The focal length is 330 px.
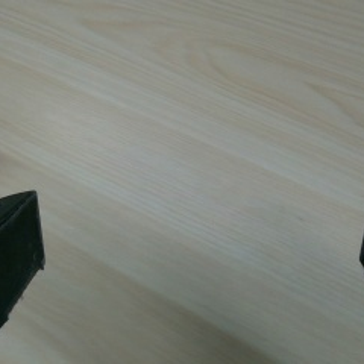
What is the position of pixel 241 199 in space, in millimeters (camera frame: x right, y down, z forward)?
(29, 9, 164)

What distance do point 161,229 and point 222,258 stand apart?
0.031m

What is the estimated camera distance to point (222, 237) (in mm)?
155

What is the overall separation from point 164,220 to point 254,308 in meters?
0.055

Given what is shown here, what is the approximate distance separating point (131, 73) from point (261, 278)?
14.0 cm

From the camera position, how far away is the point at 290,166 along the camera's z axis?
17.4 centimetres

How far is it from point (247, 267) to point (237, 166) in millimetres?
53

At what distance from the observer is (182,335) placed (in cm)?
13.5

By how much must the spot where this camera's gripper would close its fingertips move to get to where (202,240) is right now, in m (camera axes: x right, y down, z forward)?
(0.004, 0.021, 0.042)

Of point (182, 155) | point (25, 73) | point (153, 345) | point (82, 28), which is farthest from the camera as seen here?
point (82, 28)

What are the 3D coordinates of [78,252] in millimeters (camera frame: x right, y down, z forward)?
(-48, 32, 150)

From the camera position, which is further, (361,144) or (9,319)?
(361,144)

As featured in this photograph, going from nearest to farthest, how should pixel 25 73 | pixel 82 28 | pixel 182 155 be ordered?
pixel 182 155
pixel 25 73
pixel 82 28

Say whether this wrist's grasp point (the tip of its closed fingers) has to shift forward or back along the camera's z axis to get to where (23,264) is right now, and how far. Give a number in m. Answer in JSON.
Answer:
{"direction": "back", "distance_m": 0.035}

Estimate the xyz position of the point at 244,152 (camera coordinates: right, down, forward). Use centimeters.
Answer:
(3.3, -1.6, 17.7)

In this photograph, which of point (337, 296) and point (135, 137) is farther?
point (135, 137)

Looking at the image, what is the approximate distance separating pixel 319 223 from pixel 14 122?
0.171 m

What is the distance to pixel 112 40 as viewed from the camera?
0.217 meters

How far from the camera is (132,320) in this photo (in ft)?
0.450

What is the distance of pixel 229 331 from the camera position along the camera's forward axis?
13.7 cm

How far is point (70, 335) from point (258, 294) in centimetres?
8.1

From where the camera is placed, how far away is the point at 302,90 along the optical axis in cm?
19.9

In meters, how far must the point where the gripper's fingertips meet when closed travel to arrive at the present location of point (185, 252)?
0.047

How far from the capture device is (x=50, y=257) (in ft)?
0.486

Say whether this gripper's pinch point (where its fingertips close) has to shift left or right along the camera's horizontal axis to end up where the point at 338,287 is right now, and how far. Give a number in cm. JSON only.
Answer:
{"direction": "right", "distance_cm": 6.3}

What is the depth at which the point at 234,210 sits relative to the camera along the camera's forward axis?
16.2 centimetres

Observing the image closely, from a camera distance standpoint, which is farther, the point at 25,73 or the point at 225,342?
the point at 25,73
